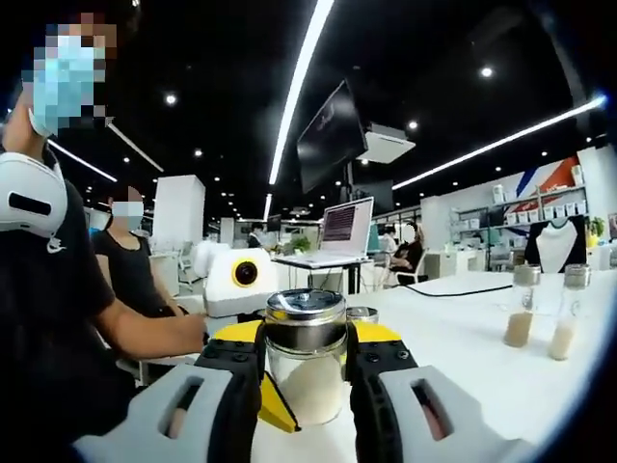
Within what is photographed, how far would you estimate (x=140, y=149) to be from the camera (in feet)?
10.156

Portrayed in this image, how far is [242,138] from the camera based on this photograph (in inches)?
136.26

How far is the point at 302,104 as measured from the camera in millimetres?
2689

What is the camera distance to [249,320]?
176mm

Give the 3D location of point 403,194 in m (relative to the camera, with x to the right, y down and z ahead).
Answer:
(2.734, -1.047, 5.240)

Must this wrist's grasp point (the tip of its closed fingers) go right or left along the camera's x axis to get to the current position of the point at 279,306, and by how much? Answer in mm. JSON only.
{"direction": "left", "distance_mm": 25}

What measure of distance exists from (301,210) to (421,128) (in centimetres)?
389.9

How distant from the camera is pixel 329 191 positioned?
5412 millimetres

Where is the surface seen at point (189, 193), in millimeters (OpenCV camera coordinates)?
(-2775, -900, 4199)

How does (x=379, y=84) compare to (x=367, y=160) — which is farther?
(x=367, y=160)

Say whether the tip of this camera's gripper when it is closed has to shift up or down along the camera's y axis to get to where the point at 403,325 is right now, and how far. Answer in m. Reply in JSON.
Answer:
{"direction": "down", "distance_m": 0.135}

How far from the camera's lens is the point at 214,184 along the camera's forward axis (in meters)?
5.511

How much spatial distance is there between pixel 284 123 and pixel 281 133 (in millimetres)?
253

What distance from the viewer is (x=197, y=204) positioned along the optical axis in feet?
15.209

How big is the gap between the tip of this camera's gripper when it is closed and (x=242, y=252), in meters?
0.096

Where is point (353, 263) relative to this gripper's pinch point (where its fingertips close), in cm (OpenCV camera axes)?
(16.0, 6.3, 60.0)

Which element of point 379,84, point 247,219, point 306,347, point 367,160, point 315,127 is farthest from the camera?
point 247,219

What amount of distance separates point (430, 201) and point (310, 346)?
6022 mm

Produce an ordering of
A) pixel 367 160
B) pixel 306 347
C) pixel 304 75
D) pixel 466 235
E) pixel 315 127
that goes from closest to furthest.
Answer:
pixel 306 347 → pixel 315 127 → pixel 304 75 → pixel 367 160 → pixel 466 235

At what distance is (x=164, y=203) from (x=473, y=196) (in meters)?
7.767

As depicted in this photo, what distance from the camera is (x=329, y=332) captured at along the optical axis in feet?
0.290

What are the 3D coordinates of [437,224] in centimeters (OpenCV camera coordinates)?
(354.3, -19.4, 471.9)

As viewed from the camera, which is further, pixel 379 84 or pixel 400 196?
pixel 400 196

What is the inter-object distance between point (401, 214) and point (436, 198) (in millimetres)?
1151

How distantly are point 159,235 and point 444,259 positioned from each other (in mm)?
5778

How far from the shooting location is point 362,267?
7.270 feet

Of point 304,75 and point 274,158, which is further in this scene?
point 274,158
